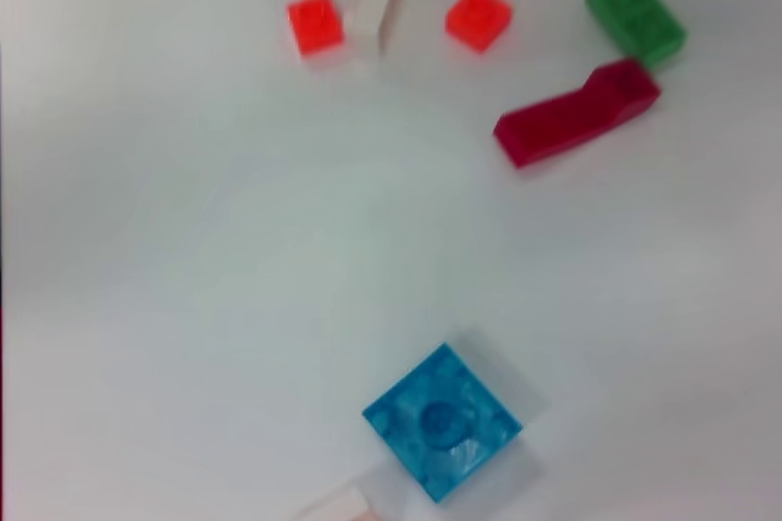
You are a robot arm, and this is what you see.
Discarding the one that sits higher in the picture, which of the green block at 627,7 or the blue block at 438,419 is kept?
the blue block
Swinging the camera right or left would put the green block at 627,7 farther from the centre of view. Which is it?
left
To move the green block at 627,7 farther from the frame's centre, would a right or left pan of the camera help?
left
